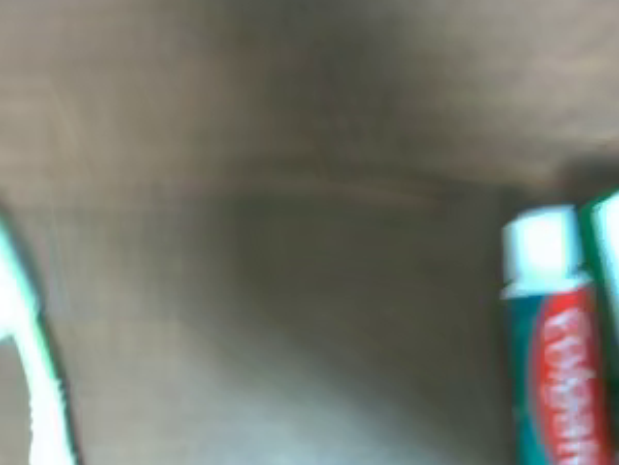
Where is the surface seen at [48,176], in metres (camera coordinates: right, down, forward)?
(-0.088, -0.019, 0.231)

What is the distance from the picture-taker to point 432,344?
0.208 meters

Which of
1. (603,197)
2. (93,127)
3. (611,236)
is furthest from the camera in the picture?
(93,127)

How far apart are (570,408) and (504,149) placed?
84 millimetres

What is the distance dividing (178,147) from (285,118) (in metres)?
0.037

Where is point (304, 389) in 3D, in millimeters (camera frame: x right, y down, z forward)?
(-2, 50, 209)

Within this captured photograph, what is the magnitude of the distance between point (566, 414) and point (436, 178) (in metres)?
0.083

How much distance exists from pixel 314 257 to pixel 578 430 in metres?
0.094

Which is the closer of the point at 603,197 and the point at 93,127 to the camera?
the point at 603,197

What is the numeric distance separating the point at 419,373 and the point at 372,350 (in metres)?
0.016

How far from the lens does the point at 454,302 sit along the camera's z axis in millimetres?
210

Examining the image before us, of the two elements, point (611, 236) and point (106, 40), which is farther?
point (106, 40)

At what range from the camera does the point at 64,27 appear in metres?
0.241

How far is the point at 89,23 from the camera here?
0.789 ft

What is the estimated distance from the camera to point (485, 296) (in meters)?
0.210

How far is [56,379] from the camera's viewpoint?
217 millimetres

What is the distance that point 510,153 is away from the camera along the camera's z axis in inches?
8.60

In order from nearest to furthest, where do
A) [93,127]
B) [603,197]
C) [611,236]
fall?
[611,236], [603,197], [93,127]

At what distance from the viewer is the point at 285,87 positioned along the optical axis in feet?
0.753

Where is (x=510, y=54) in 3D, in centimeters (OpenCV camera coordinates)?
(6.6, -5.8, 22.5)

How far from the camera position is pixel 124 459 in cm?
21.0

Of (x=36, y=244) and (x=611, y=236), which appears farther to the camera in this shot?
(x=36, y=244)

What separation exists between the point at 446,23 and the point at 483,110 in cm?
3.2
